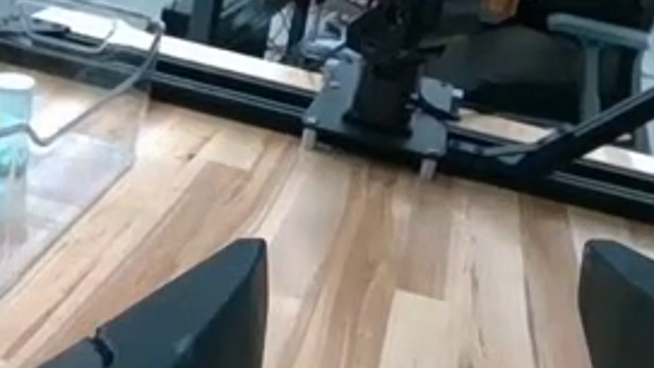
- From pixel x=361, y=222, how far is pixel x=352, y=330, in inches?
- roughly 5.3 in
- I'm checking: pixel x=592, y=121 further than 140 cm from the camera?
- No
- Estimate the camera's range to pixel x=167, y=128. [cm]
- Looks like 68.1 cm.
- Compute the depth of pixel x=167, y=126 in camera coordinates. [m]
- Somewhere near 0.686 m.
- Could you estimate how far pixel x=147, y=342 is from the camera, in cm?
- Close to 7.6 cm.
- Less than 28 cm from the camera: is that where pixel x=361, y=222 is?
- No
